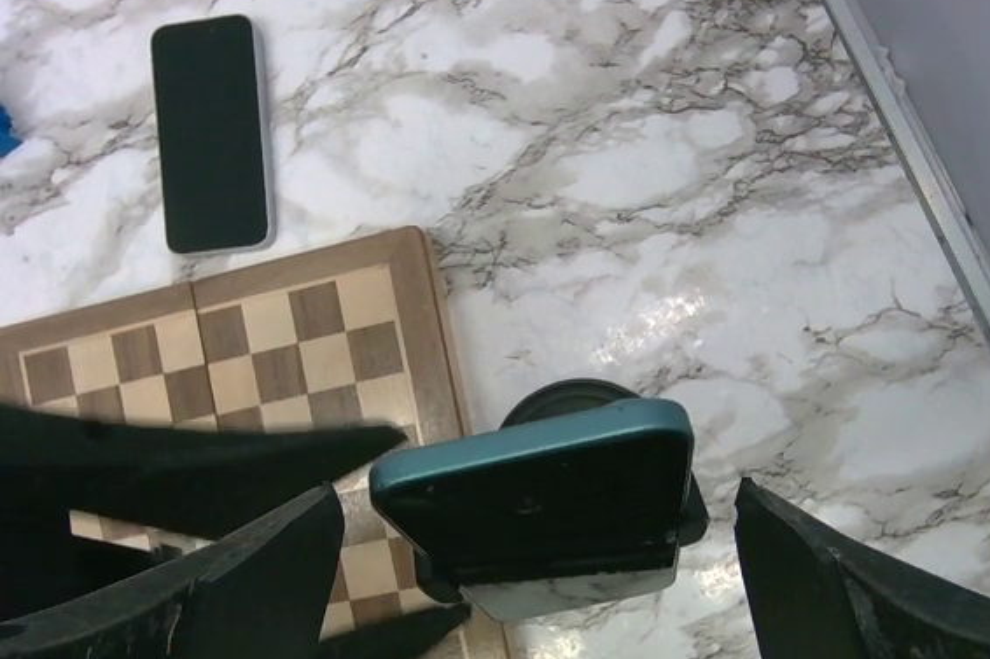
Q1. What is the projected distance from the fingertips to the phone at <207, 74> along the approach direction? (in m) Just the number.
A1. 0.358

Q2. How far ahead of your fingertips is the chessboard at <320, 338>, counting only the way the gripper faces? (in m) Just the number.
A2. 0.211

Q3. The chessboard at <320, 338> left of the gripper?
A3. Yes.

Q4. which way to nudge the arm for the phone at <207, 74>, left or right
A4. left

